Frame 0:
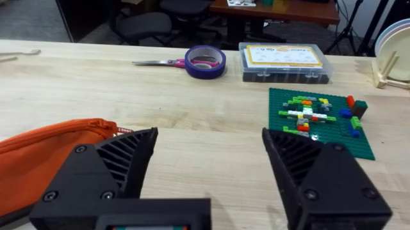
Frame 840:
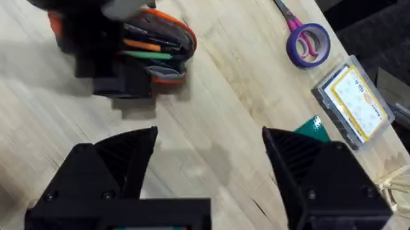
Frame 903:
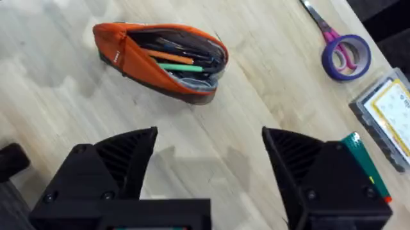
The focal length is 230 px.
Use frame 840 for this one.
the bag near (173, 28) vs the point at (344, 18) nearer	bag near (173, 28)
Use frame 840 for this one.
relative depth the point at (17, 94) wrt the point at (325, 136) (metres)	-0.172
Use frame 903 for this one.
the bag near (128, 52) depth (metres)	0.368
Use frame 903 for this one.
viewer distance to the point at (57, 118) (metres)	0.414
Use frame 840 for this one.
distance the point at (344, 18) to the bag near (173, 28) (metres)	1.445
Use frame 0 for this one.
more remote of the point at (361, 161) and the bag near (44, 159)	point at (361, 161)
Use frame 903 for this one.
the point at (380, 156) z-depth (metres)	0.520
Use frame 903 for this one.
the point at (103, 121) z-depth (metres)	0.427
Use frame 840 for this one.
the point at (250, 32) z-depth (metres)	0.516
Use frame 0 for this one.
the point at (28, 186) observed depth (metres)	0.271
